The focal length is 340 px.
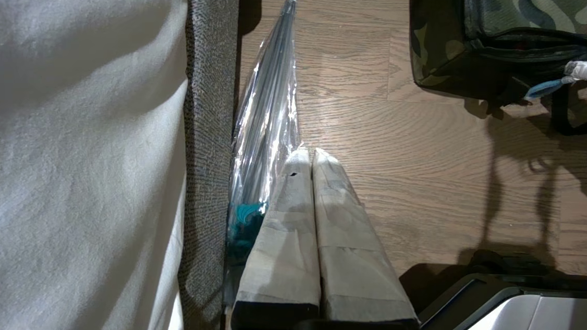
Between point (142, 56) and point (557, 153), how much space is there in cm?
69.6

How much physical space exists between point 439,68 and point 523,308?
348 millimetres

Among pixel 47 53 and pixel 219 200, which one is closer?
pixel 47 53

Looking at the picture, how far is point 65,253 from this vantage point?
12.8 centimetres

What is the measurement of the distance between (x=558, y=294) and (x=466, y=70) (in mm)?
318

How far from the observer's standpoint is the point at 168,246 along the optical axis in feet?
0.745

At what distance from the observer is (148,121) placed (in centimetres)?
20.6

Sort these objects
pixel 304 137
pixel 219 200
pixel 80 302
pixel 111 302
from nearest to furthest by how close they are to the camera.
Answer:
pixel 80 302
pixel 111 302
pixel 219 200
pixel 304 137

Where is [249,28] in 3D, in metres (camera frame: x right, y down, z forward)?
(-0.081, -0.248, 0.622)

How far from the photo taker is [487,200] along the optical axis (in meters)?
0.610

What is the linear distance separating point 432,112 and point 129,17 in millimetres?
555

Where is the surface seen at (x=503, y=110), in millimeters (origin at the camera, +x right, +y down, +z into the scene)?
(369, -97, 620)

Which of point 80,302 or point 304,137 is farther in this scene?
point 304,137

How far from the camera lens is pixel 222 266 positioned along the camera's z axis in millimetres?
446

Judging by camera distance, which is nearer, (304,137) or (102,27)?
(102,27)

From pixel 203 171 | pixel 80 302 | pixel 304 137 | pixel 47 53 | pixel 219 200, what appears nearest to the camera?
pixel 47 53

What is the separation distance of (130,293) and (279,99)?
453 millimetres

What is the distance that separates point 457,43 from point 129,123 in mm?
452

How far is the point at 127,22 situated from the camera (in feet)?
0.554

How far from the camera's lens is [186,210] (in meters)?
0.282

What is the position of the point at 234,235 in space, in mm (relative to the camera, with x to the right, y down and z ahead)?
(-92, 108, 510)

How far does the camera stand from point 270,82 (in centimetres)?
59.0

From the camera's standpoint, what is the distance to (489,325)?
1.169ft
